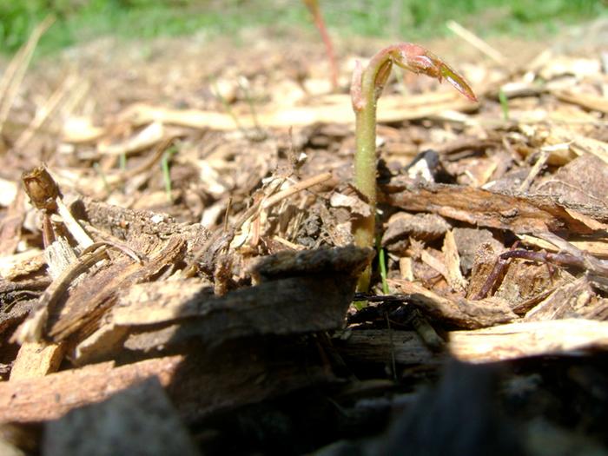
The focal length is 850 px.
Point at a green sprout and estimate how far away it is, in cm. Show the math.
Pixel: (366, 121)
Edges: (358, 287), (408, 42)
Size in the image = sqrt((408 - 358)**2 + (287 - 42)**2) = 250 px
Actual size ~ 6.5 cm
Distance = focal length * actual size / size in the image = 850 * 6.5 / 250 = 22.1 cm
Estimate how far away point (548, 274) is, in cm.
21.9
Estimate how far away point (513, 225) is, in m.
0.233
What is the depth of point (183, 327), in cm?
18.6
